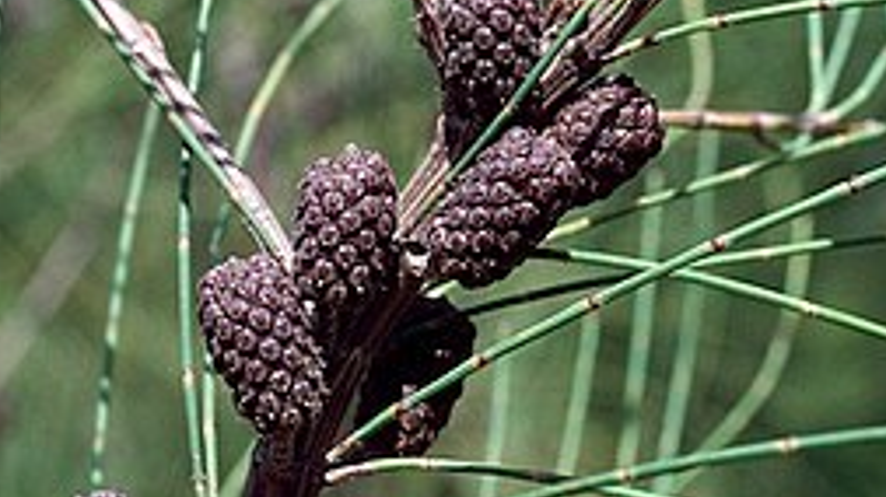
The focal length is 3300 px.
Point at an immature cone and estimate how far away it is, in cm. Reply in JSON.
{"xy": [264, 348], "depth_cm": 28.1}
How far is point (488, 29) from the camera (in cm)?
28.3
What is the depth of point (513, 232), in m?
0.28
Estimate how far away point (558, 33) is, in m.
0.29
